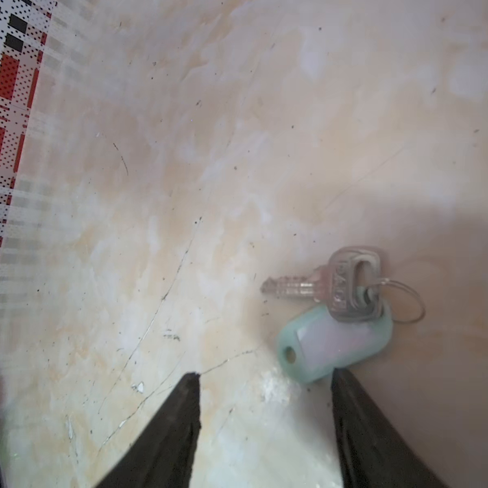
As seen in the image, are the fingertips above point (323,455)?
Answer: Yes.
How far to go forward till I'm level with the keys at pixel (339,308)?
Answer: In the gripper's forward direction, the gap from the tips to the keys at pixel (339,308) measures 19 millimeters.
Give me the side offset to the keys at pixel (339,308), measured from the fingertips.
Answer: The off-center distance of the keys at pixel (339,308) from the gripper centerline is 29 millimeters right.
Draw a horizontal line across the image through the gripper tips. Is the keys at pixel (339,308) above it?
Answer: Yes.
